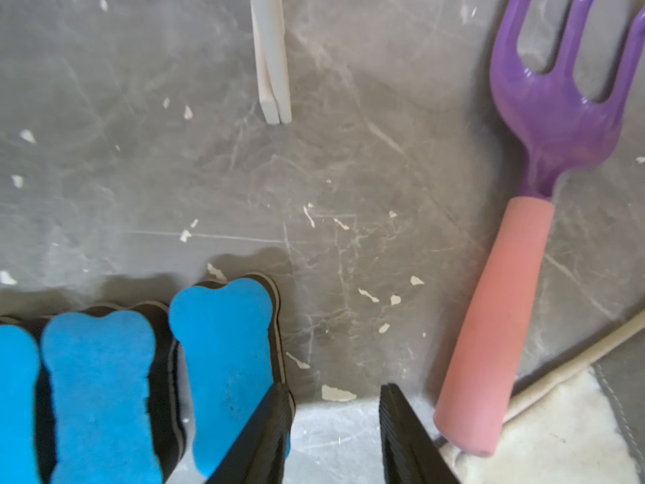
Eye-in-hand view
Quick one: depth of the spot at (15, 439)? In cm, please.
10.4 centimetres, roughly.
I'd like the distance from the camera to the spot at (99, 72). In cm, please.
Its depth is about 11.9 centimetres.
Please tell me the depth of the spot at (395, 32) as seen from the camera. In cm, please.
Depth: 12.4 centimetres.
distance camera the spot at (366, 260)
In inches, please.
Maybe 5.0 inches.
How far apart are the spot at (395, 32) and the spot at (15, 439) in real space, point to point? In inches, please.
Around 8.5 inches, point to point.
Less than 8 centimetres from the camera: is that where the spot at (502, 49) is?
No
